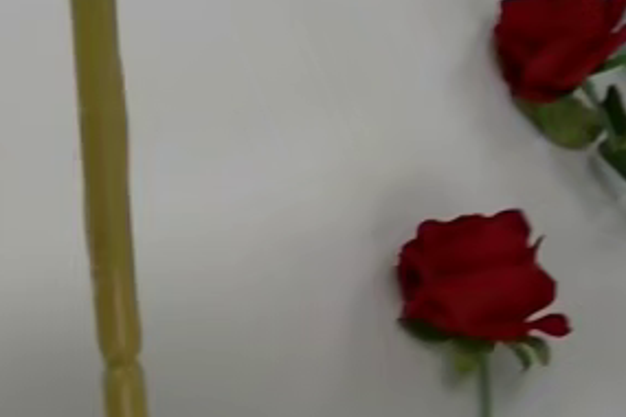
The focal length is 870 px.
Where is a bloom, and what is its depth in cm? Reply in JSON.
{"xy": [493, 279], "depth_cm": 41.5}
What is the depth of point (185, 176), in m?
0.42
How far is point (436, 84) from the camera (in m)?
0.53
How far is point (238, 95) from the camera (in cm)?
45.2
